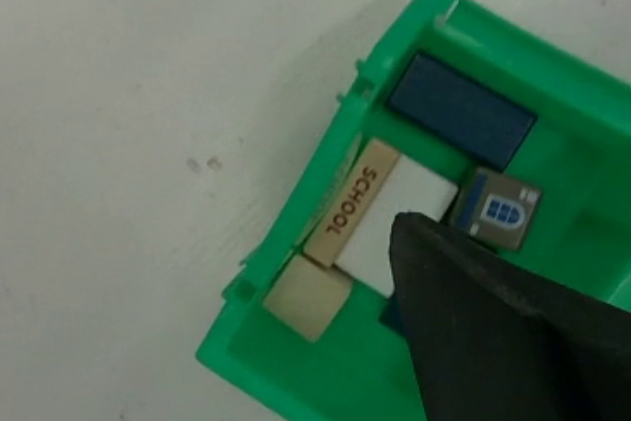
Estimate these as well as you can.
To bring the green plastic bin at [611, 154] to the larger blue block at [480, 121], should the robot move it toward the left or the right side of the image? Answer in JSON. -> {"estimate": "left"}
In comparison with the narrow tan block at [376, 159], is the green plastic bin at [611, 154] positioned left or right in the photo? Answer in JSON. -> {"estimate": "right"}
